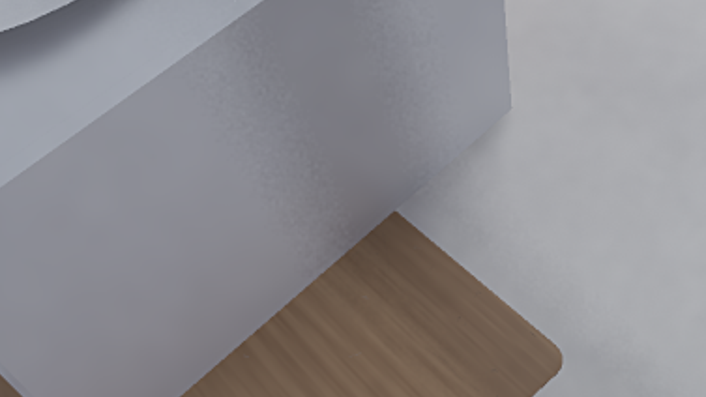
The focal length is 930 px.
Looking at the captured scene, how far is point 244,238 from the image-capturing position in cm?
42.4

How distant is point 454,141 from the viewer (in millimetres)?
505

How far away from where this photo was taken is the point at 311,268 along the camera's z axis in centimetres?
47.4

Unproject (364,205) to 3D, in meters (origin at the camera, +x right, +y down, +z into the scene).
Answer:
(0.006, 0.003, 0.477)

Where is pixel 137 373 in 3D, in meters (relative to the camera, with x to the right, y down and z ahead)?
(-0.098, 0.079, 0.421)

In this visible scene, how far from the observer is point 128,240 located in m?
0.373

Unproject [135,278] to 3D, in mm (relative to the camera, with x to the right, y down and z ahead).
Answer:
(-91, 33, 388)

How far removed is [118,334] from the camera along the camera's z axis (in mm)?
399

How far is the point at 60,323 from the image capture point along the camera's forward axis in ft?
1.218

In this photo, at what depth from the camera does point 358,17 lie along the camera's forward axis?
0.398 metres

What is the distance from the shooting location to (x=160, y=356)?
426 millimetres

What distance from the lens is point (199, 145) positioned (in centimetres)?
37.2
